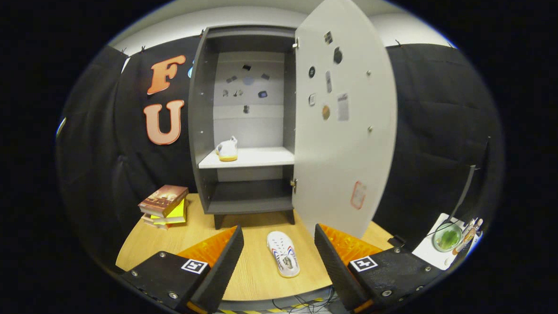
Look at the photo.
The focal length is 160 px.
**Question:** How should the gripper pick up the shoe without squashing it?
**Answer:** It should close gently around the sides of the shoe and lift it slowly, keeping it level.

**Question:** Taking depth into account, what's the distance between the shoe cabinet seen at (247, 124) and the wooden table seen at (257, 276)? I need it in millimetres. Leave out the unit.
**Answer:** 718

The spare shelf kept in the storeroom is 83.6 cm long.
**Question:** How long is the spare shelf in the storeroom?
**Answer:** The spare shelf in the storeroom is 83.6 cm long.

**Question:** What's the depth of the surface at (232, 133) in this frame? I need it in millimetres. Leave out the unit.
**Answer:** 725

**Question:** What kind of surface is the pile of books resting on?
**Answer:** The books are resting on a light wooden tabletop.

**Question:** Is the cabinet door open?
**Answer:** Yes, the cabinet door is swung wide open.

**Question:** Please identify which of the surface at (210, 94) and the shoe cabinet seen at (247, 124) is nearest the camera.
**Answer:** surface at (210, 94)

